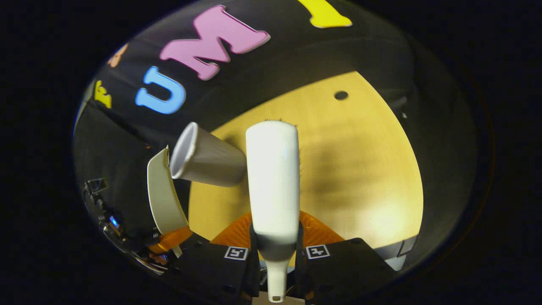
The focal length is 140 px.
Q1. distance from camera to the broom located at (273,181)? No need to be exact.
A1. 0.08 meters

Q2. Estimate how far from the lens pixel (253,182) is. No need to be exact.
A2. 0.09 meters

Q3. What's the depth of pixel (311,245) in this frame? No need to be exact.
A3. 0.07 meters

Q4. How far off is pixel (331,249) from whoever took this picture? No need to be exact.
A4. 0.06 meters

Q5. Estimate the camera's range to pixel (281,251). No need to be exact.
A5. 0.09 meters

Q6. If you stretched a string from pixel (268,164) straight to pixel (281,251), how long would it be? No need to be exact.
A6. 0.08 meters

Q7. What depth does the camera see pixel (257,130) at? No need to be exact.
A7. 0.08 meters

Q8. distance from camera to pixel (255,128)? No need to be exact.
A8. 0.08 meters

